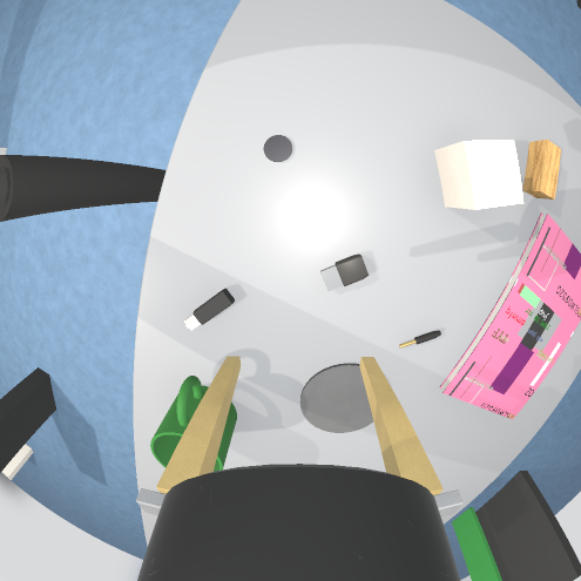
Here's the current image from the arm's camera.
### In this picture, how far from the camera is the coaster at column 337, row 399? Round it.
around 29 centimeters

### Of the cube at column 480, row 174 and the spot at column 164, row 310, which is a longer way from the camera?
the spot at column 164, row 310

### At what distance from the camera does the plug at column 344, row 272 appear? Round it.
around 24 centimeters

